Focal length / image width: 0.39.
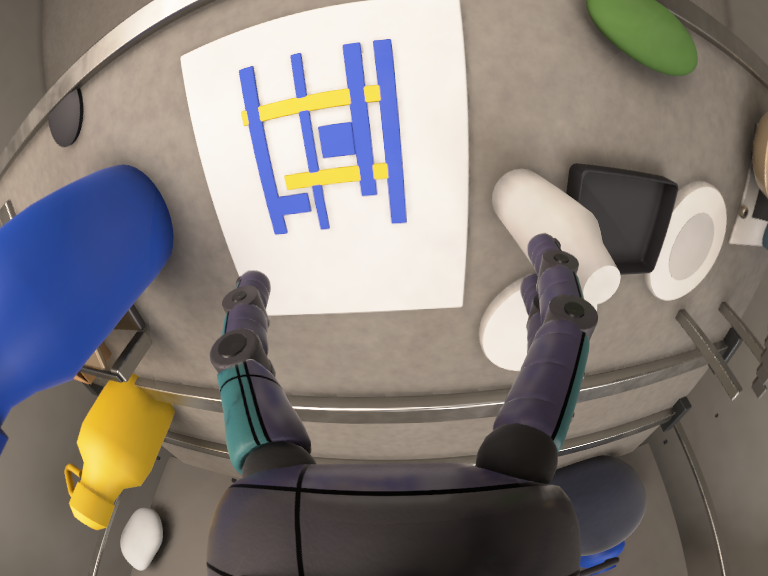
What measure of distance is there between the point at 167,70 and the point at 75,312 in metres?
0.244

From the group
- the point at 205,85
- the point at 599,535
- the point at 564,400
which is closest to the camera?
the point at 564,400

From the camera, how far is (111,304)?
20.1cm

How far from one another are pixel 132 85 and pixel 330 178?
264 millimetres

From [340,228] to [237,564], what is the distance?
28.3 centimetres

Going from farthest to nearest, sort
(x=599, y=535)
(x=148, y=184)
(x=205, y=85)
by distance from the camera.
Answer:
(x=599, y=535), (x=148, y=184), (x=205, y=85)

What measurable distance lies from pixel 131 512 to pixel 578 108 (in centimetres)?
258.1

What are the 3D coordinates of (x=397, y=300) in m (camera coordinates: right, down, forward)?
(0.015, 0.014, 0.337)

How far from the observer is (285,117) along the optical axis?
0.737 ft

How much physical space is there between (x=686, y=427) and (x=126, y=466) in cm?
250.3

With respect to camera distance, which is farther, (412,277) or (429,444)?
(429,444)

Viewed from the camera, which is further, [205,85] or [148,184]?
[148,184]

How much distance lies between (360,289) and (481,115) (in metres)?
0.217

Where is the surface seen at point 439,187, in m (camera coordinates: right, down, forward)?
(0.051, -0.092, 0.260)

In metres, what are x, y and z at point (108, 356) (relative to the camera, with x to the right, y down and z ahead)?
(-0.616, 0.153, 0.458)

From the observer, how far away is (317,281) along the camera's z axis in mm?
326

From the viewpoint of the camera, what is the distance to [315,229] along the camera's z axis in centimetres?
28.9

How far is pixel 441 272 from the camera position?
313mm

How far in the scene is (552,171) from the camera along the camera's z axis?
0.245m

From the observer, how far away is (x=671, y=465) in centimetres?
104.3

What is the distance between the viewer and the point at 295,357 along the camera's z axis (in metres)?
0.413

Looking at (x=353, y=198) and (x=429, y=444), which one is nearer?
(x=353, y=198)

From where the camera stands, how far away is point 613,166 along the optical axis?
23.2cm
